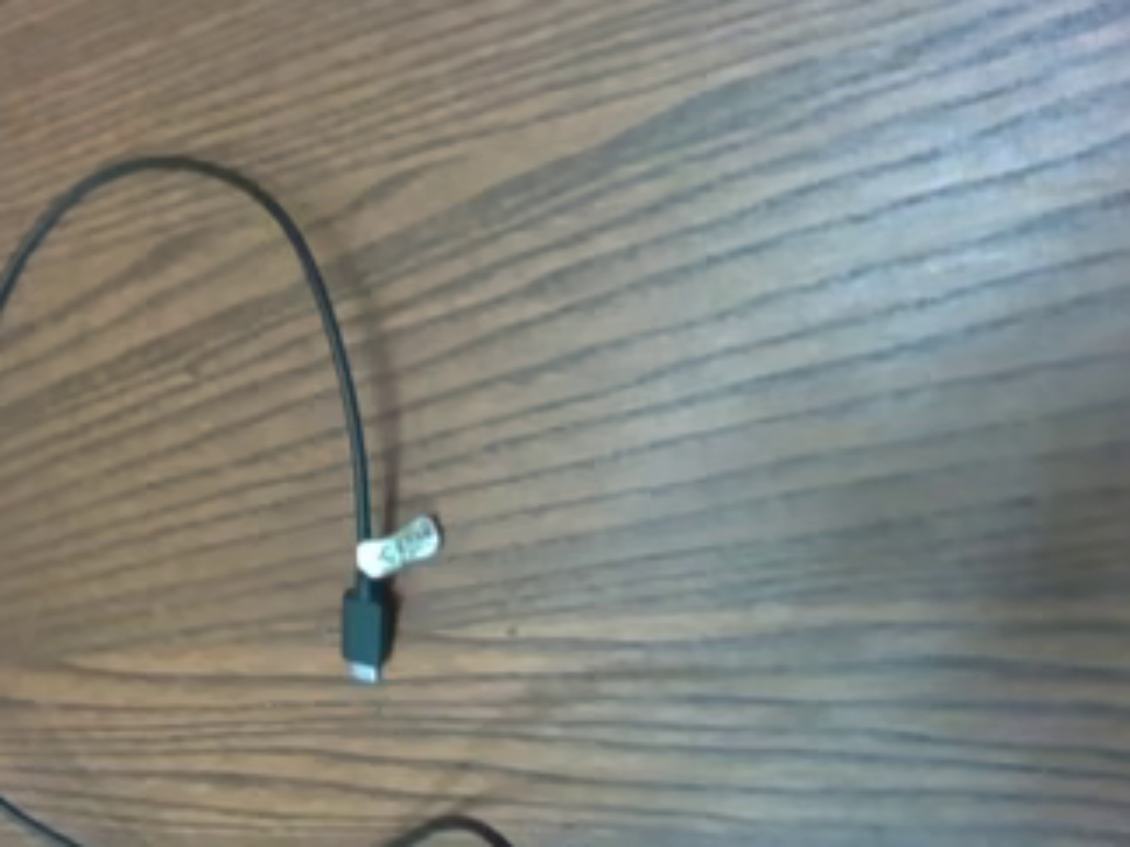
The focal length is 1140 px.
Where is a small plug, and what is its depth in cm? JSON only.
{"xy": [369, 607], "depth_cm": 30.3}
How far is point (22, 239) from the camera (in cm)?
35.0
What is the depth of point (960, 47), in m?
0.234
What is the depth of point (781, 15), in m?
0.248
